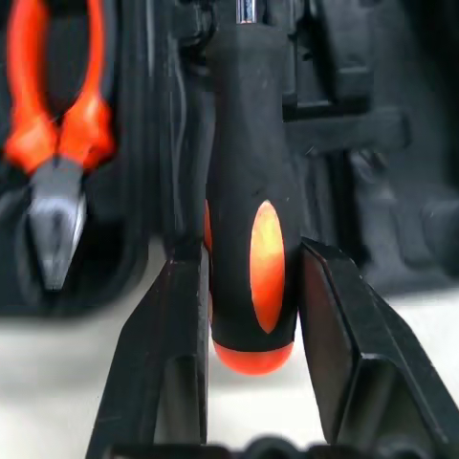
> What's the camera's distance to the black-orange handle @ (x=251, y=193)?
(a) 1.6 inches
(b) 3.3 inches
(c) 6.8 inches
(b) 3.3 inches
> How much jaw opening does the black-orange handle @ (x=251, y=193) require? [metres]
0.020 metres
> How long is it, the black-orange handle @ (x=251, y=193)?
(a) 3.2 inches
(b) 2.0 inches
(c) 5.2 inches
(a) 3.2 inches
